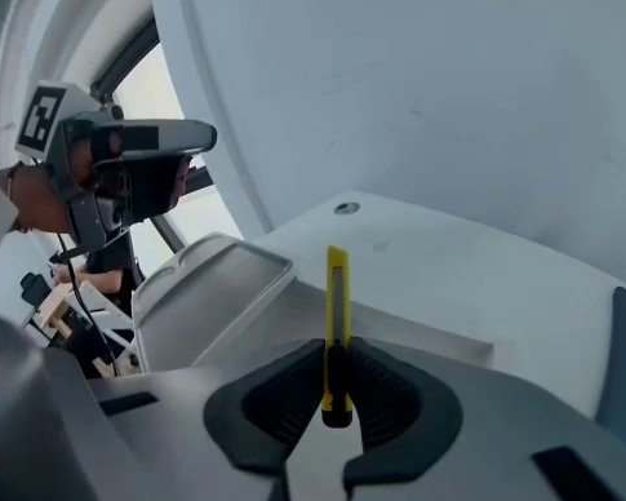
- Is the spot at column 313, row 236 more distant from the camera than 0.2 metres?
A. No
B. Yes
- B
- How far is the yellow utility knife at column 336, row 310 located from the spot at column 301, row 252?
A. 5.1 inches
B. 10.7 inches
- B
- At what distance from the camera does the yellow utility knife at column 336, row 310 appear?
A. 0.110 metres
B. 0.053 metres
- A
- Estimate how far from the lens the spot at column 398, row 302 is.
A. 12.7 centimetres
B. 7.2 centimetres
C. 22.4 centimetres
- C
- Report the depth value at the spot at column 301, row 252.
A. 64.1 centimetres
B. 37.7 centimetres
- B
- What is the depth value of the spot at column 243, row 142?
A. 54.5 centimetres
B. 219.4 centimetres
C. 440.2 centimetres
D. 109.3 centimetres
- A
